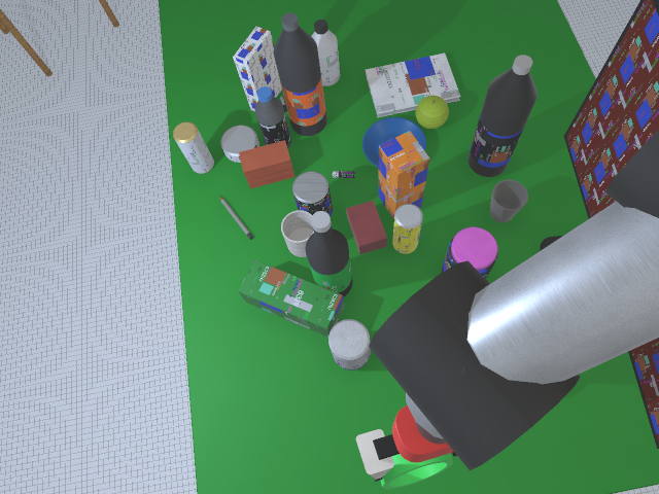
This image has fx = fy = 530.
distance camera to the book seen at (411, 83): 1269 millimeters
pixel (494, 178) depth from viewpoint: 1170 millimeters
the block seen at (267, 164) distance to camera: 1145 millimeters
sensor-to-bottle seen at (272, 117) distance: 1125 millimeters
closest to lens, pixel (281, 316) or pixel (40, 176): pixel (281, 316)
